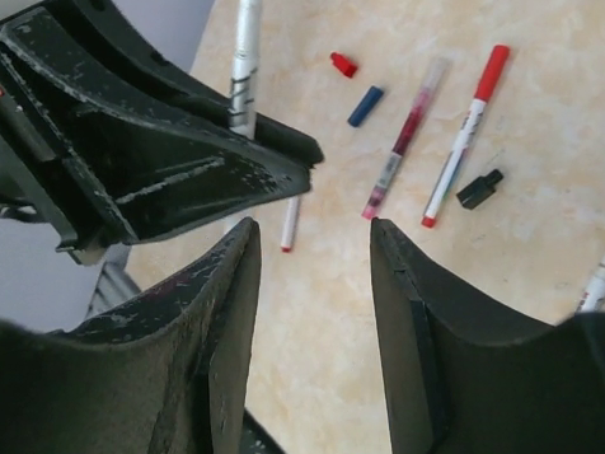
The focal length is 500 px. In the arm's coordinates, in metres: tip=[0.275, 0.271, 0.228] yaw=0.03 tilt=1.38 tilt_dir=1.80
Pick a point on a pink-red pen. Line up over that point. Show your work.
Pink-red pen: pixel (439, 65)
Going straight down, the gripper lands at: (579, 305)
Offset right in the picture ≈ -0.067 m
Offset up in the picture ≈ 0.193 m
Picture right, in the arm's axes = (cos(yaw), sin(yaw)) = (cos(0.03), sin(0.03)) = (1.000, 0.030)
Picture up, in the arm's axes = (-sin(yaw), cos(yaw)) = (-0.030, 1.000)
Move = offset right × picture right + offset up × picture up = -0.067 × (1.000, 0.030) + 0.193 × (-0.030, 1.000) = (-0.073, 0.191) m
New position = tip + move = (0.275, 0.271) + (-0.073, 0.191) = (0.202, 0.462) m
Length of the move = √((-0.073)² + 0.191²) = 0.204 m
Lined up already (within 0.02 m)? 0.204 ≥ 0.02, so no
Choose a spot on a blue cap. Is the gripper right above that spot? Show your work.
Blue cap: pixel (374, 94)
Going straight down, the gripper lands at: (579, 305)
Offset right in the picture ≈ -0.129 m
Offset up in the picture ≈ 0.189 m
Picture right, in the arm's axes = (cos(yaw), sin(yaw)) = (cos(0.03), sin(0.03)) = (1.000, 0.030)
Picture up, in the arm's axes = (-sin(yaw), cos(yaw)) = (-0.030, 1.000)
Move = offset right × picture right + offset up × picture up = -0.129 × (1.000, 0.030) + 0.189 × (-0.030, 1.000) = (-0.135, 0.185) m
New position = tip + move = (0.275, 0.271) + (-0.135, 0.185) = (0.140, 0.456) m
Length of the move = √((-0.135)² + 0.185²) = 0.229 m
Lined up (within 0.02 m)? 0.229 ≥ 0.02, so no
